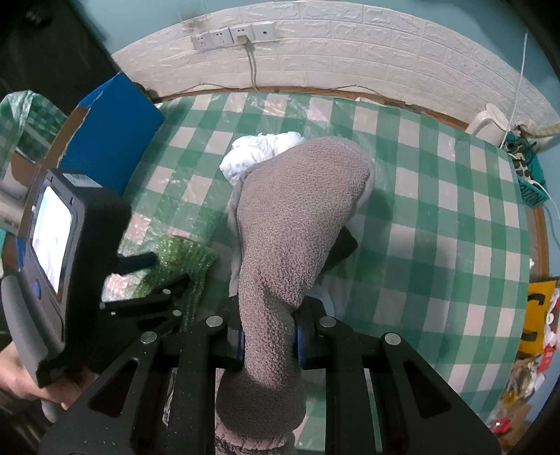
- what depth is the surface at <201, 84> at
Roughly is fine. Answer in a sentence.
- I'd estimate 799 mm.
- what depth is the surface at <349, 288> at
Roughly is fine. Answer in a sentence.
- I'd estimate 191 mm.
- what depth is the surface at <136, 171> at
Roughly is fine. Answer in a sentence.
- I'd estimate 254 mm.
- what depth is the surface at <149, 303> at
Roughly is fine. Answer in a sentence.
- I'd estimate 134 mm.
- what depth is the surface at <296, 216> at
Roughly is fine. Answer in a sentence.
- I'd estimate 98 mm.
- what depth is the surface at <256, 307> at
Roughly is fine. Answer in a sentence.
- I'd estimate 80 mm.
